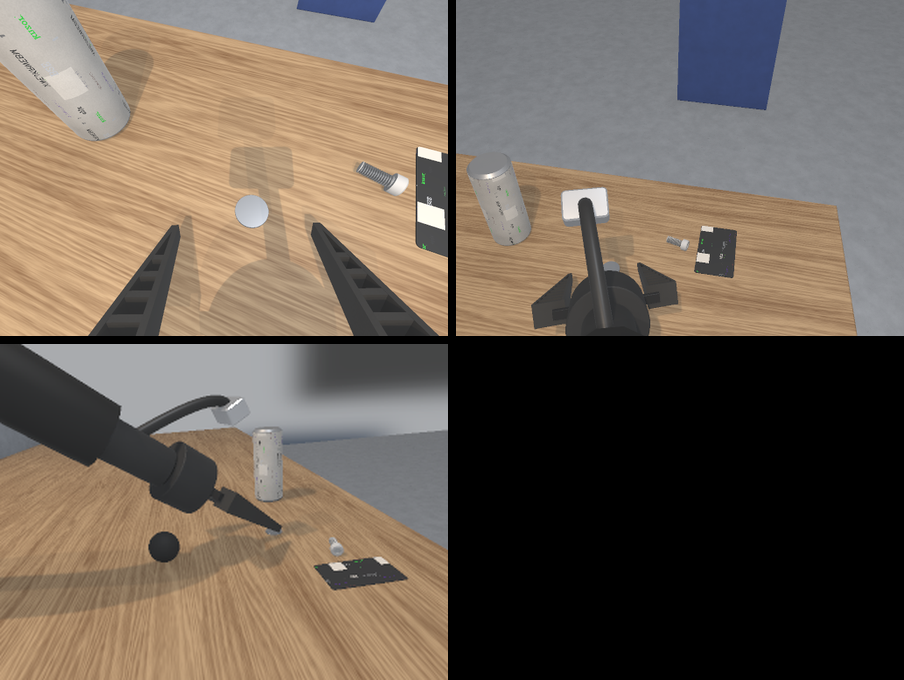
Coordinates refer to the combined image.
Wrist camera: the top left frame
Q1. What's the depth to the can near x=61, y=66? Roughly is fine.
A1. 14 centimetres

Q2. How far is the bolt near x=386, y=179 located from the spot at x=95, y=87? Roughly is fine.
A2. 22 centimetres

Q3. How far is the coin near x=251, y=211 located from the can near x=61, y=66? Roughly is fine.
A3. 16 centimetres

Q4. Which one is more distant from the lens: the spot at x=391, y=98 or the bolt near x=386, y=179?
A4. The spot at x=391, y=98

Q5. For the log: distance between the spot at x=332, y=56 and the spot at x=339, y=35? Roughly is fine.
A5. 19 centimetres

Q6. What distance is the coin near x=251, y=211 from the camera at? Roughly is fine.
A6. 17 centimetres

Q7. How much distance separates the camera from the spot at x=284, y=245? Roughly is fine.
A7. 16 centimetres

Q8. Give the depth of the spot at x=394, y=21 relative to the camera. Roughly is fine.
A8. 128 centimetres

